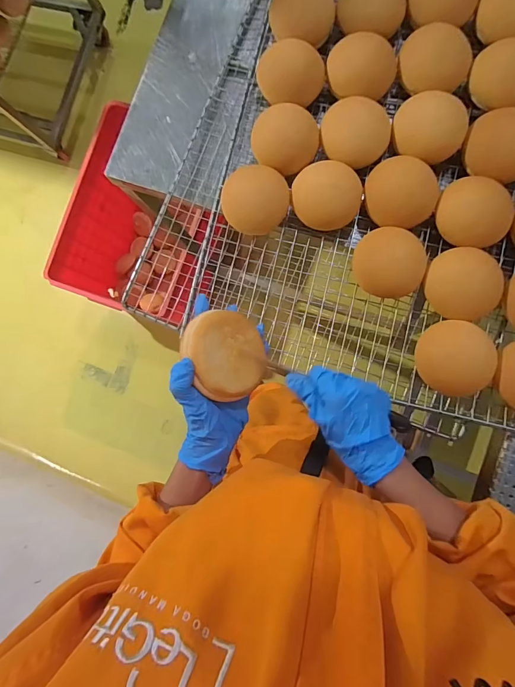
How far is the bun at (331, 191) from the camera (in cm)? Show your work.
Endpoints: (291, 196), (362, 196)
True span ~ 10.4 cm
Apparent span = 362 - 291 = 71 px
Focal length ~ 360 px
Distance from the camera = focal length * true span / apparent span = 360 * 10.4 / 71 = 52.7 cm
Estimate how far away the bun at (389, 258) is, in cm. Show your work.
Endpoints: (351, 261), (428, 261)
True span ~ 10.5 cm
Apparent span = 428 - 351 = 77 px
Distance from the camera = focal length * true span / apparent span = 360 * 10.5 / 77 = 49.1 cm
